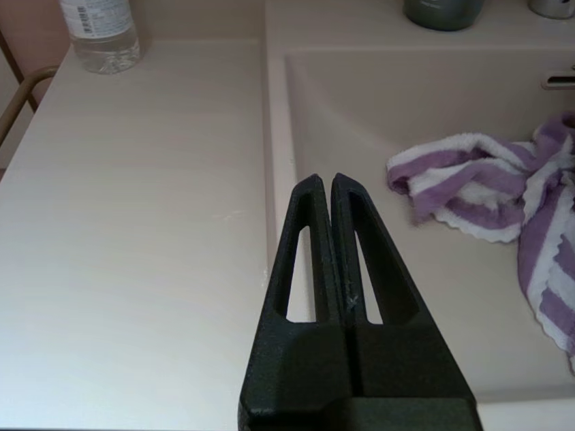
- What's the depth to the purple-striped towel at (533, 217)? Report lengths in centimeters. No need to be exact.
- 40 cm
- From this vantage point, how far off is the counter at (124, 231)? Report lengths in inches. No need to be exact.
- 13 in
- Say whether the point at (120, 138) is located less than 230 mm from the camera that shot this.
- No
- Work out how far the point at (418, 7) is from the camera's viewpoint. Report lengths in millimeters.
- 421 mm
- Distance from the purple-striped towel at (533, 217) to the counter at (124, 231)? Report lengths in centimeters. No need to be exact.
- 35 cm
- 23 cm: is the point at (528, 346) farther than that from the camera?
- Yes
